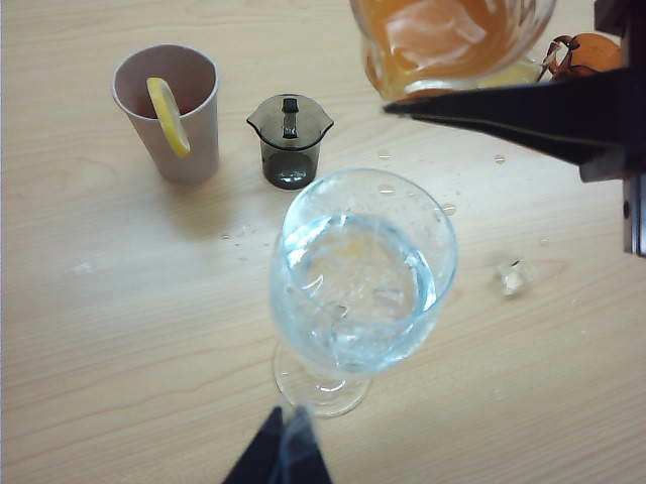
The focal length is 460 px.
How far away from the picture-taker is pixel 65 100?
1.420 feet

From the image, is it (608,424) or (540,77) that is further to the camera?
(540,77)

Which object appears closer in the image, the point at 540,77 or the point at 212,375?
the point at 212,375

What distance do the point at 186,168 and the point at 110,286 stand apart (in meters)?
0.110

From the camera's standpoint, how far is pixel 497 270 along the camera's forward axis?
391mm

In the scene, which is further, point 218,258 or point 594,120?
point 218,258

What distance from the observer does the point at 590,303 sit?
386 mm

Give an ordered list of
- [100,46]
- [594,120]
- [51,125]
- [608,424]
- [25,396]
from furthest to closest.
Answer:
[100,46] > [51,125] > [608,424] > [25,396] > [594,120]

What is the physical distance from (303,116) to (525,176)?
0.725ft

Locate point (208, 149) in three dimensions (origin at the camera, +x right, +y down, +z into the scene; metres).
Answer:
(-0.100, -0.076, 0.372)

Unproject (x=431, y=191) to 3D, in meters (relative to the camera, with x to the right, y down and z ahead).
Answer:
(0.093, -0.049, 0.425)

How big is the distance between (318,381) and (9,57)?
43.5 centimetres

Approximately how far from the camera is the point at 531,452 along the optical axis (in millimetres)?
326

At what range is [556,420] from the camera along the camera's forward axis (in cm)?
33.8

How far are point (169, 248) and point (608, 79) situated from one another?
0.324 m

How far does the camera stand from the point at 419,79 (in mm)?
155

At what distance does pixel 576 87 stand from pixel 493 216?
0.947ft

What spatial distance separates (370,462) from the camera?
313mm

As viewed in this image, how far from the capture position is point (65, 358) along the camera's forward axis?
0.326 meters

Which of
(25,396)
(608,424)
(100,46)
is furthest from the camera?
(100,46)

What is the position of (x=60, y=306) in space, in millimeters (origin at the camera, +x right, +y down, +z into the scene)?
(-202, 47, 343)

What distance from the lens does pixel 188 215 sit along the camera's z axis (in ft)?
1.275

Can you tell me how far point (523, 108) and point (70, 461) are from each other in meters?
0.331
